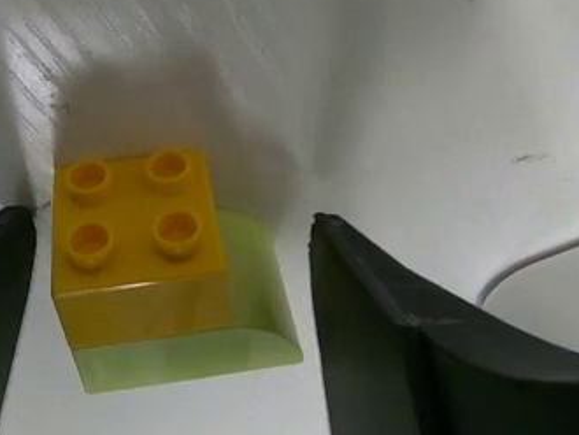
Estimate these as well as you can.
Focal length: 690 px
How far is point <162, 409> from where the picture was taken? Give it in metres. Depth: 0.226 m.
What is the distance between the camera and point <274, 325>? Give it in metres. That's 0.140 m.
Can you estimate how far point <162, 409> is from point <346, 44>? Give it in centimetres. It's about 14.4 cm.
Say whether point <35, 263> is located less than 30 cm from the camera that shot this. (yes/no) Yes
